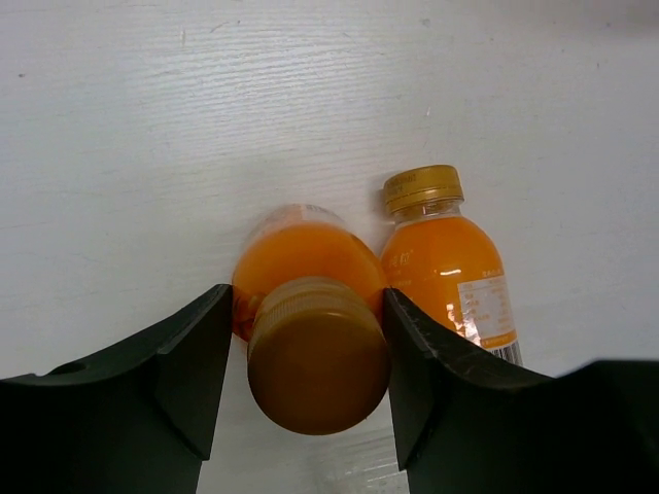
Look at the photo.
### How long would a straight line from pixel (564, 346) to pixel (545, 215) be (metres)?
I'd say 0.090 m.

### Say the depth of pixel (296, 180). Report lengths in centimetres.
Pixel (296, 180) sits about 22.5 cm away.

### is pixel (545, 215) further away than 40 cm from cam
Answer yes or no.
no

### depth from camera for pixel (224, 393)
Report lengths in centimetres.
The camera is 23.6 cm from pixel (224, 393).

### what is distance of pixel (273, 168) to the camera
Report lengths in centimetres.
I'd say 22.2 cm.

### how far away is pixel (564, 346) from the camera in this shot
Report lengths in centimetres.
It's 26.8 cm away.

